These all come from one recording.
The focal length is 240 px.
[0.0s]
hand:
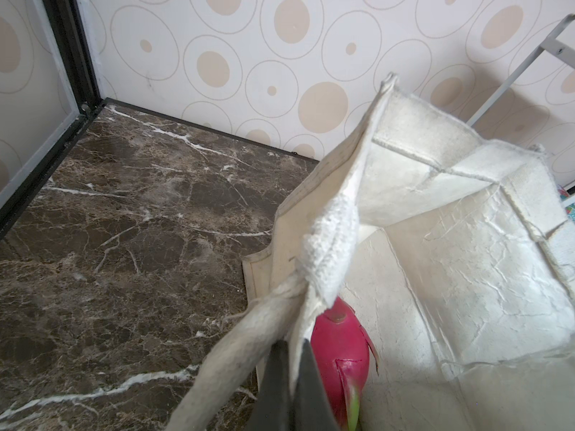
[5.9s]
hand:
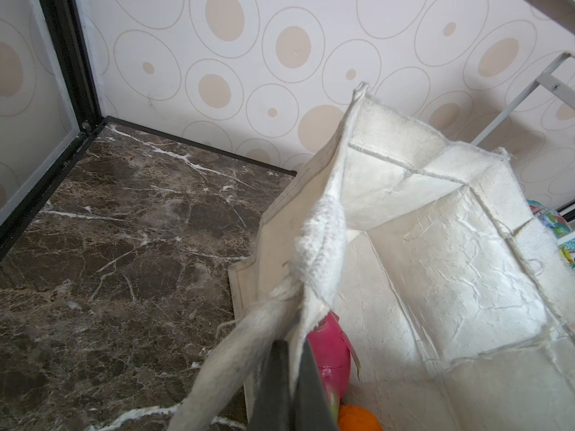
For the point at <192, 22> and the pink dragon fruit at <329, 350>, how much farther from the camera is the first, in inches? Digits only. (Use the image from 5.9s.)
4.4

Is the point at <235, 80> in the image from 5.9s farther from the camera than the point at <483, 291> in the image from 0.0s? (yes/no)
Yes

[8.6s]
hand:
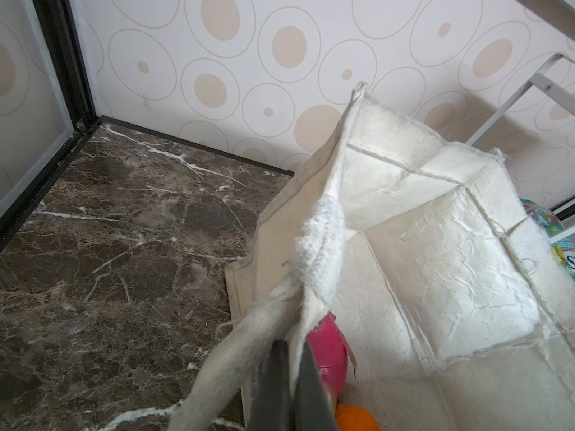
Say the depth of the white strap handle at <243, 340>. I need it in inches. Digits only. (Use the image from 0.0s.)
3.1

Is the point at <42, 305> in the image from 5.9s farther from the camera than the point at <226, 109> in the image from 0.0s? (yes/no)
No

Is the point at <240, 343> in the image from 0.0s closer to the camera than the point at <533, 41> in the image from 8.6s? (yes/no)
Yes

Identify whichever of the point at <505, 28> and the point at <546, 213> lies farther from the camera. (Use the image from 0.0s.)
point at <505, 28>

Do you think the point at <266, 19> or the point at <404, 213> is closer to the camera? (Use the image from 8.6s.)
point at <404, 213>

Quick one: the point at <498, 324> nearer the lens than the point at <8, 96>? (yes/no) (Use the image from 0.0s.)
Yes

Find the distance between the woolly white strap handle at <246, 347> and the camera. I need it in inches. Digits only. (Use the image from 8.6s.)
3.1

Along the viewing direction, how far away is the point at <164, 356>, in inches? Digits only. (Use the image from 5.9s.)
10.9

